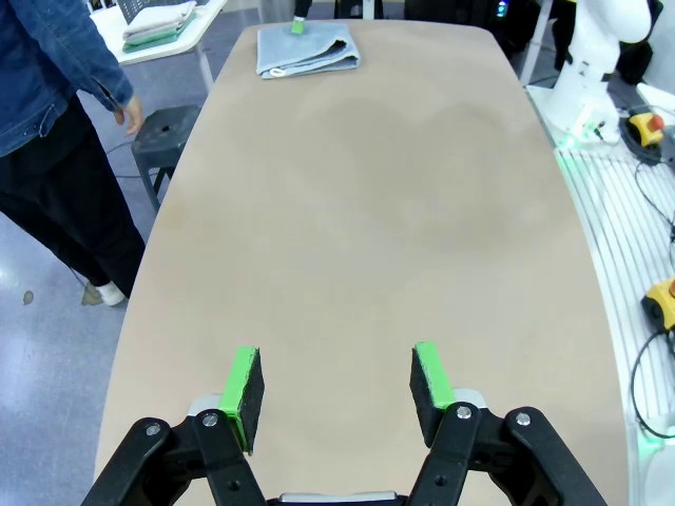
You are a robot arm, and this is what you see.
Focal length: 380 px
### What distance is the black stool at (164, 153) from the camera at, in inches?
It's 50.4 in away.

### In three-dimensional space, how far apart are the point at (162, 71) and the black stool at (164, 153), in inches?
Close to 63.0 in.

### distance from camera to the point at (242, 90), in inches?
It's roughly 25.4 in from the lens.

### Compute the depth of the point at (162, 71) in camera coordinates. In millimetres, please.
It's about 2366 mm away.

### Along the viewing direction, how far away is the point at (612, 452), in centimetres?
30.7 cm, roughly.

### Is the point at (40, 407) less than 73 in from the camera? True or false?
True

